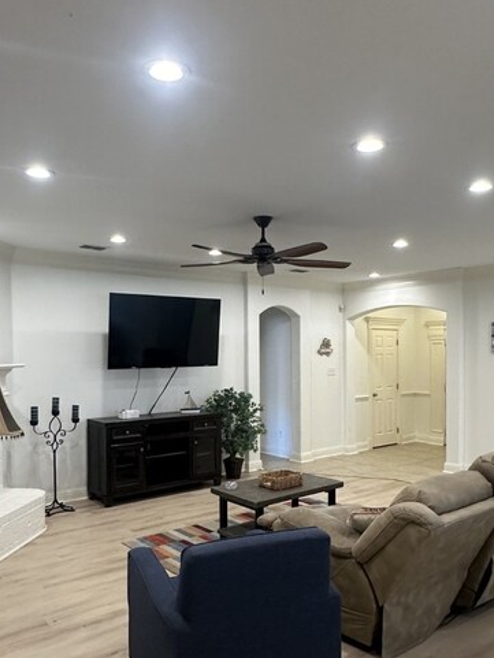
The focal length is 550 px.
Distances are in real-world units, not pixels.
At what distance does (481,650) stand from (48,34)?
350 centimetres

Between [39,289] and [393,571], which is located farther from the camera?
[39,289]

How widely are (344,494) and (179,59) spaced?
16.8ft

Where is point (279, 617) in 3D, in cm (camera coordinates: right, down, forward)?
(13, 117, 215)

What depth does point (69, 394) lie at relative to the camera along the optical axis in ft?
20.0

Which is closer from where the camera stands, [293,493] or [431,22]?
[431,22]

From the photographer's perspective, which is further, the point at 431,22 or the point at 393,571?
the point at 393,571

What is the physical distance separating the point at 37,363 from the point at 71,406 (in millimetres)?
605

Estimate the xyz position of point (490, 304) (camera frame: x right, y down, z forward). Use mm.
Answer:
(3123, -293, 7053)

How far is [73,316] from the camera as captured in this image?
20.3 feet

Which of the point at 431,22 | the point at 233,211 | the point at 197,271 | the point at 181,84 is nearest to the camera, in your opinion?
the point at 431,22

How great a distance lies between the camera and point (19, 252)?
581 centimetres

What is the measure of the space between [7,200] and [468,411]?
19.6ft

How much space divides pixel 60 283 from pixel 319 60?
467 cm

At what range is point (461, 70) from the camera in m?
2.16

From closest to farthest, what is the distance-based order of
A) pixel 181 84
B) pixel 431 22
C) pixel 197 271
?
1. pixel 431 22
2. pixel 181 84
3. pixel 197 271

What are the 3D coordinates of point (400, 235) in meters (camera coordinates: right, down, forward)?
(1.43, -0.85, 5.16)

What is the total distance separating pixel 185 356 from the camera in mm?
6729

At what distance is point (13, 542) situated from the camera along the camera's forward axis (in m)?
4.46

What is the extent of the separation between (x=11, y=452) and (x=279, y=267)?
151 inches

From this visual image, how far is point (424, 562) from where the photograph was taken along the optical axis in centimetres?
259

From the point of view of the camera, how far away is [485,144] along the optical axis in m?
2.91

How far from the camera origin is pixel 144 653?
2.40 meters
